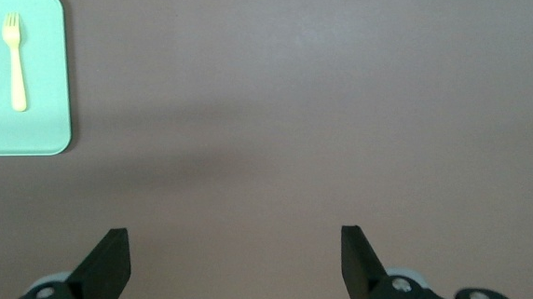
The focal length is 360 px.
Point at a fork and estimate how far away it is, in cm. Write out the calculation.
Pixel: (15, 62)
Edges: (9, 13), (19, 110)
Size in the image = √((19 - 9)² + (110 - 13)²) = 98 px
Physical size ≈ 15.6 cm
Distance = focal length × physical size / size in the image = 360 × 15.6 / 98 = 57.3 cm
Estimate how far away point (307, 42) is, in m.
0.58
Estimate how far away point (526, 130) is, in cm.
60.9
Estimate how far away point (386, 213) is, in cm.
61.8
